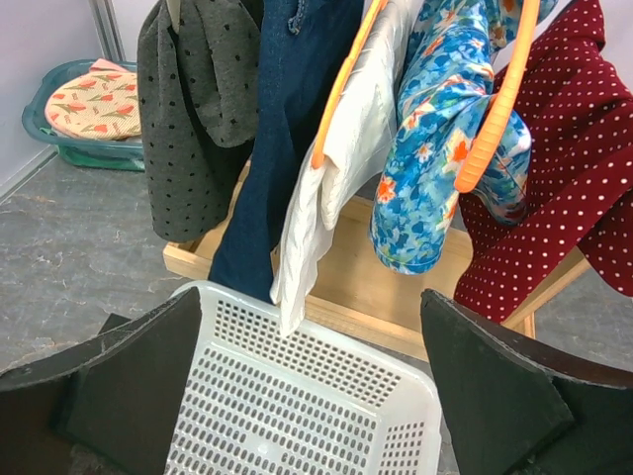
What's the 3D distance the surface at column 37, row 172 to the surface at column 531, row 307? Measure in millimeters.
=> It comes to 856 mm.
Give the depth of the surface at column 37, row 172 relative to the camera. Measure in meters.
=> Roughly 0.682 m.
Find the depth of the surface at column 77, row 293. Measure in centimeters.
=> 56.5 cm, roughly.
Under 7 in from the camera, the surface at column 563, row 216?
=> No
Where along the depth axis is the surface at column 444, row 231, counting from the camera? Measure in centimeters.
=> Close to 33.7 cm.
